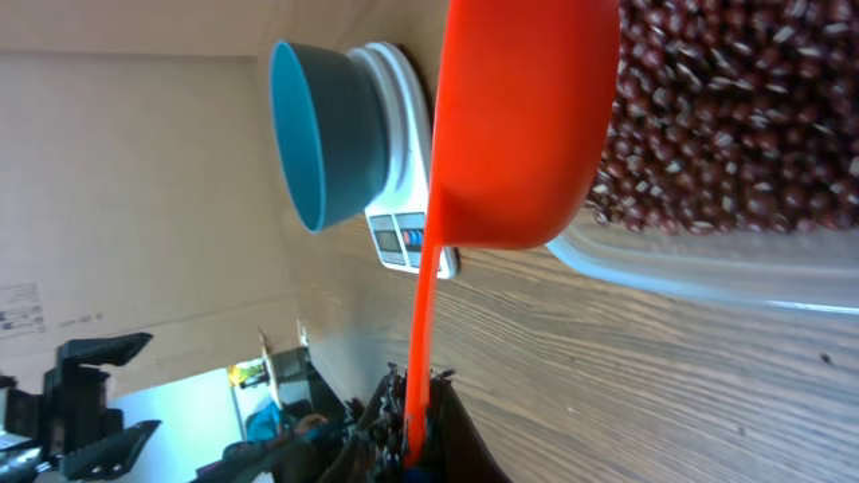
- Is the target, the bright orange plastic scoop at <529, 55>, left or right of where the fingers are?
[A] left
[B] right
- B
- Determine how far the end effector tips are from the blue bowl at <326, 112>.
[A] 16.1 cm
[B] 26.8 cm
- B
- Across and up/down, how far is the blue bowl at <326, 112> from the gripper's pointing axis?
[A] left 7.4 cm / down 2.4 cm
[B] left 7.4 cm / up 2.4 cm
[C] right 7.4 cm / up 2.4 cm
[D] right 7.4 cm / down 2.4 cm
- B
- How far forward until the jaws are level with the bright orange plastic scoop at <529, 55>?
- 2.0 cm
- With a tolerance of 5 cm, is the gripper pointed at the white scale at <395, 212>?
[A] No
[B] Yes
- A
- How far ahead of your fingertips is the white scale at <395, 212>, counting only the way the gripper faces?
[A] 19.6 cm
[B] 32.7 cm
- B
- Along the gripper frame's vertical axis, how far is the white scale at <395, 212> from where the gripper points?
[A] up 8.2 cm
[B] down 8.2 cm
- B
